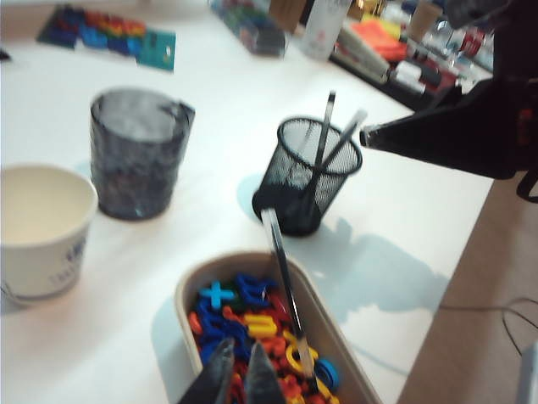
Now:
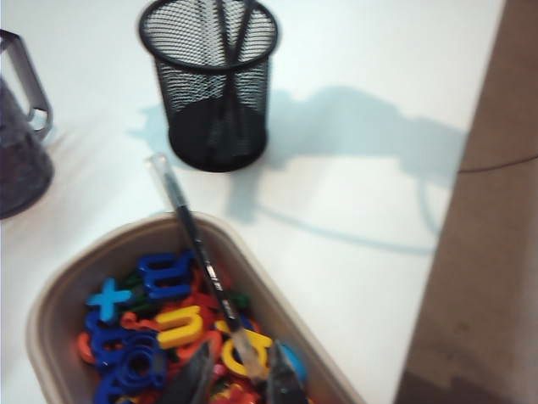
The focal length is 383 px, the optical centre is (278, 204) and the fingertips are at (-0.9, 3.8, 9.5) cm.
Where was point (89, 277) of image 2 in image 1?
[206, 276]
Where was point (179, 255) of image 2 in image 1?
[260, 280]
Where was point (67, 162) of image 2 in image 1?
[180, 197]
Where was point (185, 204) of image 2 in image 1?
[282, 247]
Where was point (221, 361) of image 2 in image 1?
[285, 357]
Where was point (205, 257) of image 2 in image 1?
[289, 285]
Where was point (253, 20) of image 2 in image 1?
[344, 149]
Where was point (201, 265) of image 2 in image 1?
[285, 289]
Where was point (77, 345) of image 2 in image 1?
[190, 319]
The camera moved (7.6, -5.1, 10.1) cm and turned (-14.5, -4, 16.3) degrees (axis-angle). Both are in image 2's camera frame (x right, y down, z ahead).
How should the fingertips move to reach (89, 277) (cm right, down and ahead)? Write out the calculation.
Match in image 1: (206, 276)
Lens distortion: small
With the camera's turn undone = (206, 276) rotated by (14.5, 4, -16.3) degrees = (243, 192)
Parallax in x = 243 - 89 = 154 px
Pixels from centre = 243 - 278 = -35 px
Depth = (focal length · move right - pixels from centre · move ahead) / parallax = (383 · 7.6 - (-35) · 10.1) / 154 = (2910.8 - (-353.5)) / 154 = 3264.3 / 154 = 21.2 cm
Right of the camera = (x - centre x) · depth / focal length = (89 - 278) · 21.2 / 383 = -10.5 cm
Down from the camera = (y - centre y) · depth / focal length = (277 - 204) · 21.2 / 383 = 4.0 cm
Offset = (right, down, depth) - fingertips = (-10.5, 4.0, 21.2) - (-0.9, 3.8, 9.5) = (-9.6, 0.2, 11.7) cm
If I closed now, would that point be between the fingertips? no
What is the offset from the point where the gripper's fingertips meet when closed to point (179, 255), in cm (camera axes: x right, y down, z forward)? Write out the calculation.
Match in image 1: (260, 280)
Lens distortion: small
With the camera's turn undone = (260, 280) rotated by (14.5, 4, -16.3) degrees = (295, 182)
Parallax in x = 295 - 179 = 116 px
Pixels from centre = 295 - 278 = 17 px
Depth = (focal length · move right - pixels from centre · move ahead) / parallax = (383 · 7.6 - 17 · 10.1) / 116 = (2910.8 - 171.7) / 116 = 2739.1 / 116 = 23.6 cm
Right of the camera = (x - centre x) · depth / focal length = (179 - 278) · 23.6 / 383 = -6.1 cm
Down from the camera = (y - centre y) · depth / focal length = (255 - 204) · 23.6 / 383 = 3.1 cm
Offset = (right, down, depth) - fingertips = (-6.1, 3.1, 23.6) - (-0.9, 3.8, 9.5) = (-5.2, -0.7, 14.1) cm
If I closed now, would that point be between the fingertips? no
